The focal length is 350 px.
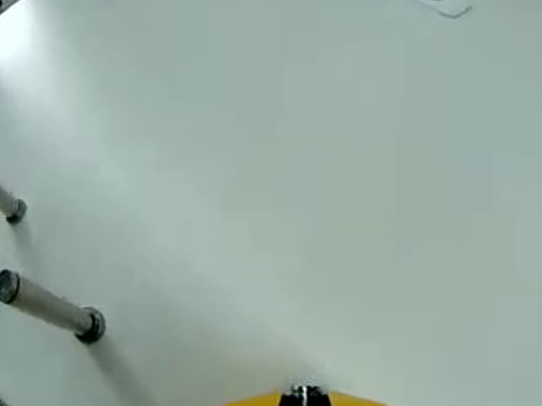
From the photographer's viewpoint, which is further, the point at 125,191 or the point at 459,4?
the point at 459,4

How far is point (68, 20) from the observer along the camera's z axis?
0.33m

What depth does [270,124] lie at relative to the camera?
0.613 feet

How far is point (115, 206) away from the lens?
6.64 inches

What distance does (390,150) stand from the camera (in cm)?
17.1

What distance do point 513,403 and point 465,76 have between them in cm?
20.4

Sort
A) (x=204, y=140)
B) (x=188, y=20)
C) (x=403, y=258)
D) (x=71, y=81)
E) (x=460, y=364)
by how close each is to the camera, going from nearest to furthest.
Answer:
(x=460, y=364), (x=403, y=258), (x=204, y=140), (x=71, y=81), (x=188, y=20)

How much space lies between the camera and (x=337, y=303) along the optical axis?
13.3cm

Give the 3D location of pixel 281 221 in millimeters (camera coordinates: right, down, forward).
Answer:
(5, 8, 155)

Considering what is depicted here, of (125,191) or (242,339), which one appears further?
(125,191)

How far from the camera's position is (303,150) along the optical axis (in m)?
0.17

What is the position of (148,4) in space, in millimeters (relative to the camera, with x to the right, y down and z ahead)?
(-131, -207, 302)

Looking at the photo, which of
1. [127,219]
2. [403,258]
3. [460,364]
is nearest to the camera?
[460,364]

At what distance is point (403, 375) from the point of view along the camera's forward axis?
0.374 ft

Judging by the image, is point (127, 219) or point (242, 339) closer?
point (242, 339)

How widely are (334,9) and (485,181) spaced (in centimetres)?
19.2

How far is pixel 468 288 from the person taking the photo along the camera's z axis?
0.422 feet

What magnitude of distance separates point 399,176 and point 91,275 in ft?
0.52

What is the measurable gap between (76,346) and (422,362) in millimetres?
151

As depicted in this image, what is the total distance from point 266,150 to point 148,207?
67mm

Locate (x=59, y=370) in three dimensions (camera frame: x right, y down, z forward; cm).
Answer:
(-10.1, 7.4, 12.5)

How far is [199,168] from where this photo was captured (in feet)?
0.57

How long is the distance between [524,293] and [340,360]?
3.62 inches
